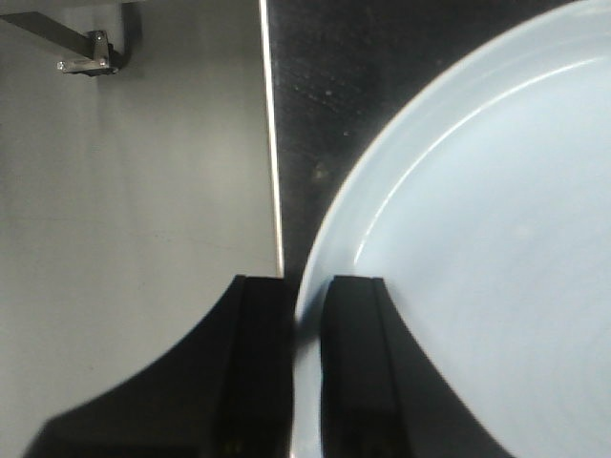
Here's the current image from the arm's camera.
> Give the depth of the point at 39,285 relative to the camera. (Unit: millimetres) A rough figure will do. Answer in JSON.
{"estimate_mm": 1023}
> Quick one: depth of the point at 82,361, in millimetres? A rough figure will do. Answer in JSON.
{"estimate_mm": 1008}
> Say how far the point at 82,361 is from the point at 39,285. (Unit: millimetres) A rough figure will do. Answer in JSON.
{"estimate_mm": 187}
